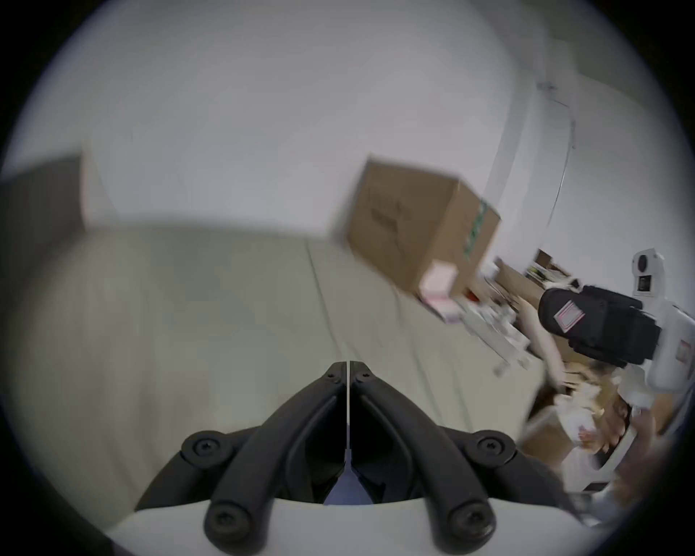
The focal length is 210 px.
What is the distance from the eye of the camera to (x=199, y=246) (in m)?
0.64

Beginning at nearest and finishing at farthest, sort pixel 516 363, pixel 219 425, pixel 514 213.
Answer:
pixel 219 425, pixel 516 363, pixel 514 213

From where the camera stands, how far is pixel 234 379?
0.29 meters

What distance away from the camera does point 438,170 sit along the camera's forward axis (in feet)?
4.27

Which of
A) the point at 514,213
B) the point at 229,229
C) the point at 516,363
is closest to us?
the point at 516,363

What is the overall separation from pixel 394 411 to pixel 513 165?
265.0 centimetres

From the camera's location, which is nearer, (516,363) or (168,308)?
(168,308)

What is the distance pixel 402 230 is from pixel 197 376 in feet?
2.83

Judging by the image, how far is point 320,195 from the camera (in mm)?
1049

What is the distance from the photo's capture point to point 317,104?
763 mm

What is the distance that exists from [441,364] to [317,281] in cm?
46.7

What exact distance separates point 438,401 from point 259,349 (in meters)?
0.39

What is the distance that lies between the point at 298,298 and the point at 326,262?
1.100ft

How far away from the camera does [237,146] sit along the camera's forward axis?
2.339ft

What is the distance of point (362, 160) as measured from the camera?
1.04 m

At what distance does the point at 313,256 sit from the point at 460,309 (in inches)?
27.86

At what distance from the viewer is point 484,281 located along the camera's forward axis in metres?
1.32

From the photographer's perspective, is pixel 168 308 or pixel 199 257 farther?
pixel 199 257

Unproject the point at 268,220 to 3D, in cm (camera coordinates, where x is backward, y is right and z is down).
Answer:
(-97.9, -40.6, -29.9)

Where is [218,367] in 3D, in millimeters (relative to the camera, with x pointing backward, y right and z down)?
(-296, -229, 157)

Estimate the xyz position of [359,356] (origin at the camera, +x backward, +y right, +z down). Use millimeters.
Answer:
(-442, 26, 173)

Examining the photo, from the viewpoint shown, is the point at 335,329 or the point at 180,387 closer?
the point at 180,387

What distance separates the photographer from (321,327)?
1.618 ft
